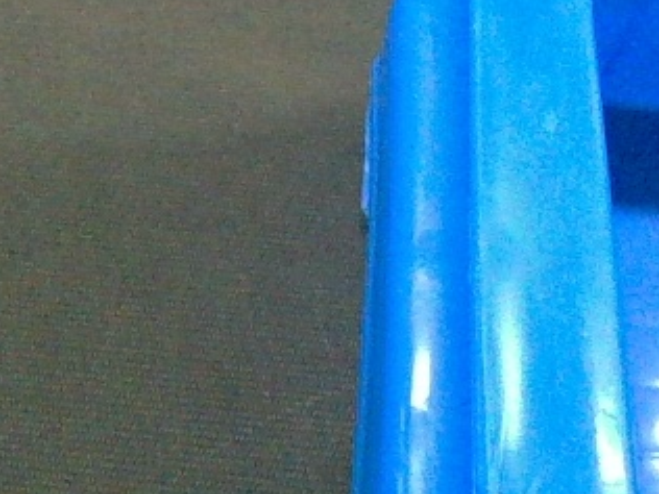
Input: what is distance of the point at (543,59) to the camera
Output: About 0.104 m
Input: Would you say the point at (547,71) sits under 0.21 m away from the camera? Reply YES or NO.
Output: YES
Input: What's the depth to the point at (124,294)?
Output: About 0.266 m
Input: How far off is the point at (474,436) from the point at (340,196)?
Output: About 0.212 m
